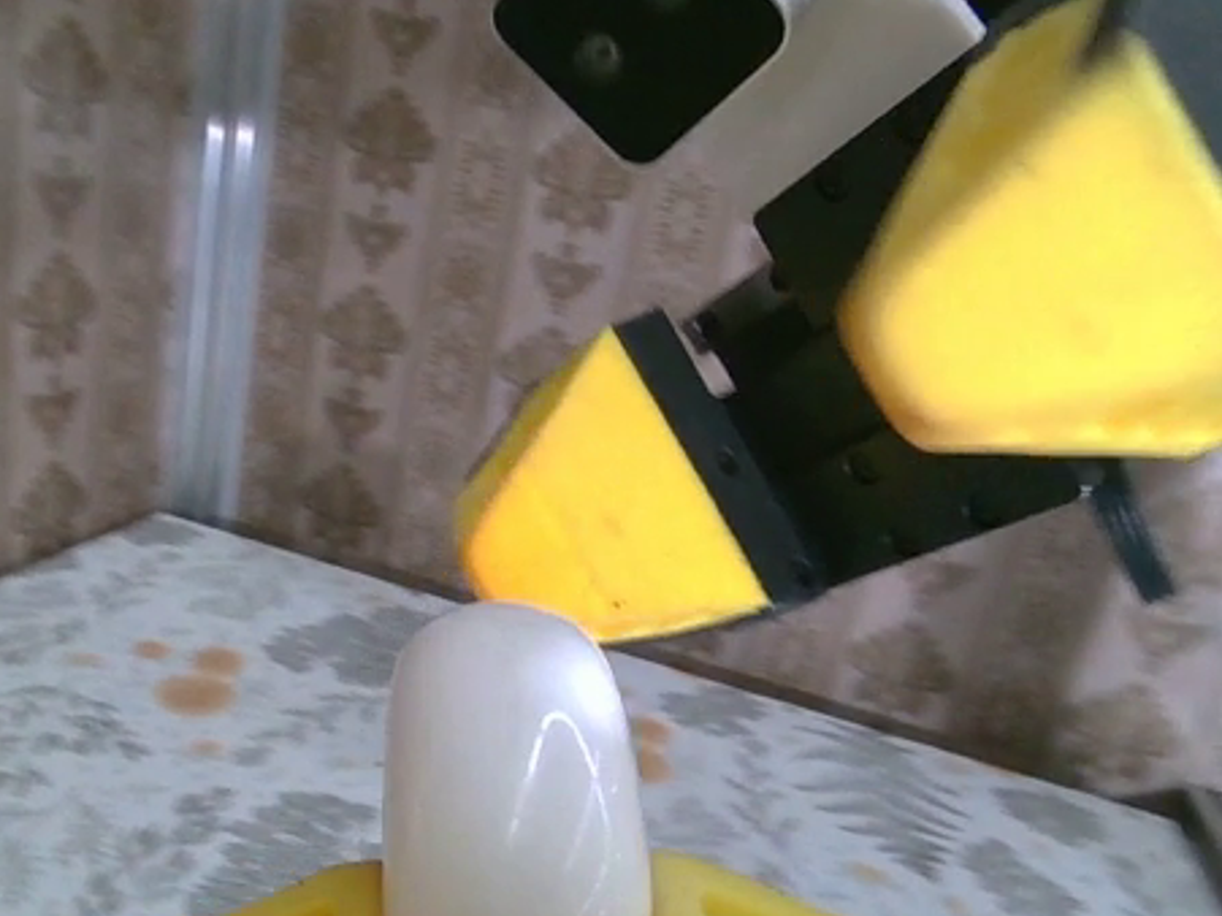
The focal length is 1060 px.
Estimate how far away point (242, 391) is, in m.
0.816
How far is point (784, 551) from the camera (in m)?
0.196
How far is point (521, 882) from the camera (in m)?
0.071
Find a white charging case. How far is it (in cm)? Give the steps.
Pixel: (518, 800)
Edge pixels: (383, 891), (651, 891)
Apparent span = 651 − 383 = 268 px
Actual span ≈ 1.9 cm
Depth = focal length × actual span ÷ apparent span = 1060 × 1.9 ÷ 268 = 7.5 cm
